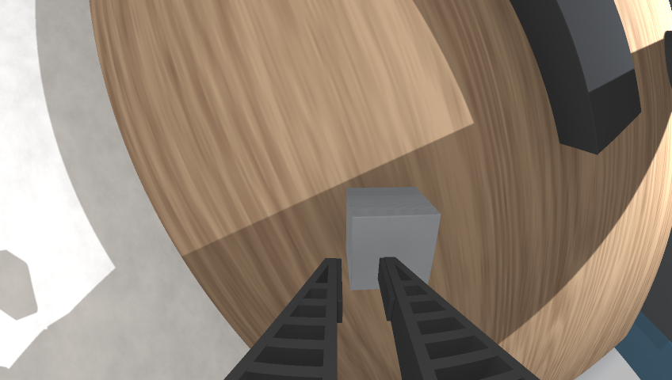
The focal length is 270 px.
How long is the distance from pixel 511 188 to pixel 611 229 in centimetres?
18.7

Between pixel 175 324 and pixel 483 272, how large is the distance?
0.468 m

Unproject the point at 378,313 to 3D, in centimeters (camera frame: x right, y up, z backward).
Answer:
(3.3, -9.5, -18.8)

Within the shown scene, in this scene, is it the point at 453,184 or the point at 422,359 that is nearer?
the point at 422,359

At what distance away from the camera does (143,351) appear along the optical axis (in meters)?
0.272

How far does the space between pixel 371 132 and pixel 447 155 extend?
4.9 centimetres

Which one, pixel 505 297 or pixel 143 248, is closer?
pixel 505 297

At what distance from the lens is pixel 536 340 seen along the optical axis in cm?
22.3

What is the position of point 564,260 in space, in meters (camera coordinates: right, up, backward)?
(0.221, -0.068, -0.183)

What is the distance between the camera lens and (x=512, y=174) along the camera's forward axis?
6.06 inches

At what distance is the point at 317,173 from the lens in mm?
151

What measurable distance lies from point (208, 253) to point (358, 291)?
0.110 m

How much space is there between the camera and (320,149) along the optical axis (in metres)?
0.147

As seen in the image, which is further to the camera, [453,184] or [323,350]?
[453,184]

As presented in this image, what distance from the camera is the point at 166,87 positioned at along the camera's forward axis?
13.1 centimetres

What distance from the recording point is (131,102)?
132 mm

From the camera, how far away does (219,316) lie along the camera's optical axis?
0.497 m
